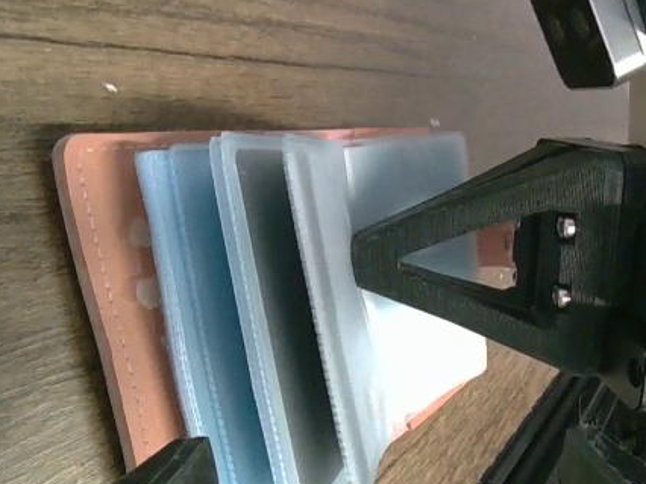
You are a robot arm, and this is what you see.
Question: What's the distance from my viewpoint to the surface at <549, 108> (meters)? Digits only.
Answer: 0.387

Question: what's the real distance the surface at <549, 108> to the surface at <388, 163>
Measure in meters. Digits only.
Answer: 0.238

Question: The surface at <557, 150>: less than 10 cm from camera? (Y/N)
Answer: N

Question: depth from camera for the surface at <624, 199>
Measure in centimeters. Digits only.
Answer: 15.1

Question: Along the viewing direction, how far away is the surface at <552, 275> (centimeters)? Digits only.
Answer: 16.5

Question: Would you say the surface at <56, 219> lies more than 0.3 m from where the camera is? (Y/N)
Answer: N

